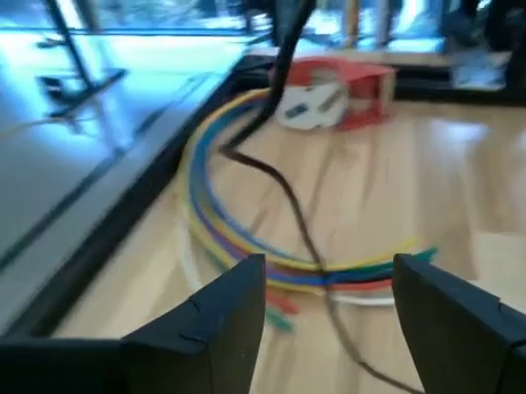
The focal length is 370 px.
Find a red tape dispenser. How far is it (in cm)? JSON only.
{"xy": [337, 90], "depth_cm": 39.4}
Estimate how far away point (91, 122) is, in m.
2.219
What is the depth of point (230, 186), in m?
0.348
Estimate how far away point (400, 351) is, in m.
0.220
